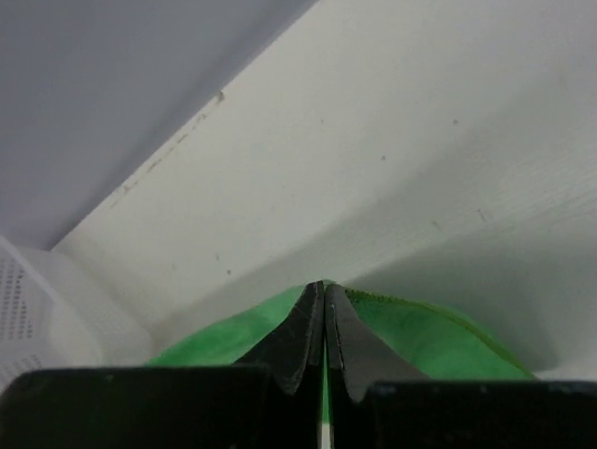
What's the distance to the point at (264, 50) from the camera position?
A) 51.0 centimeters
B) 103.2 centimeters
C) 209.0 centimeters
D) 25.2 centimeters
A
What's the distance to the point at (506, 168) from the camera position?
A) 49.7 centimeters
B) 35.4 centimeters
B
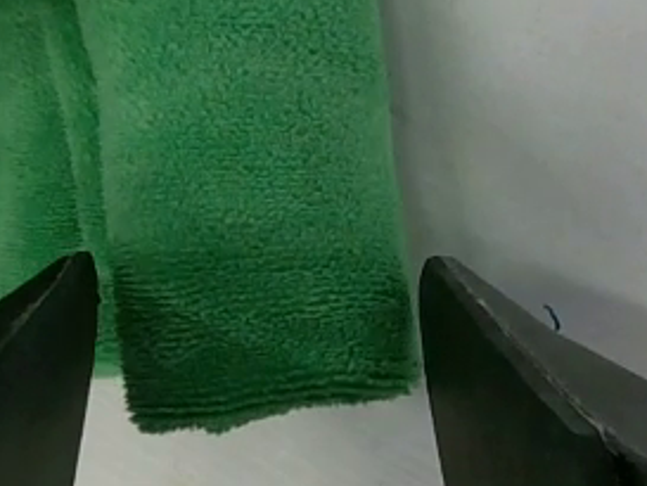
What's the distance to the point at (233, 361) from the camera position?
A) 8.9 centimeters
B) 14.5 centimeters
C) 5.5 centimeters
B
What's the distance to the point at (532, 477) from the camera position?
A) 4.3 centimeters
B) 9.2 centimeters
B
